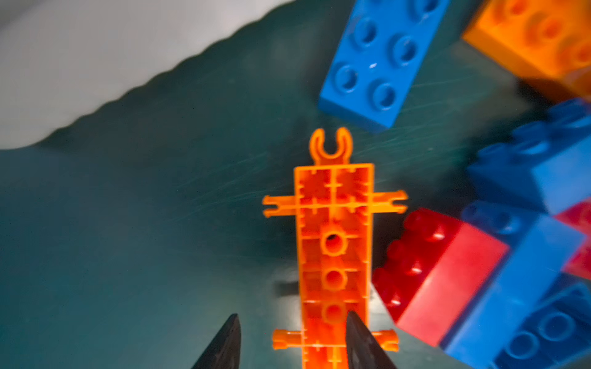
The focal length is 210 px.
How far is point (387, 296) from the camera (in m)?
0.096
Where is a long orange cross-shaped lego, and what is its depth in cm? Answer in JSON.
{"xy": [335, 203], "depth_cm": 8.8}
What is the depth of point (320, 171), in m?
0.094
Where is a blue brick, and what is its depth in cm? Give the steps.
Pixel: (391, 29)
Edges: (342, 35), (417, 70)
Apparent size = √((417 - 342)² + (70 - 35)²) = 83 px
Physical size ≈ 3.3 cm
Depth = focal length · physical size / apparent size = 210 · 3.3 / 83 = 8.3 cm
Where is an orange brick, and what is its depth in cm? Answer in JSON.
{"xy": [534, 35], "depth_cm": 8.3}
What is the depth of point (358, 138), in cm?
10.4
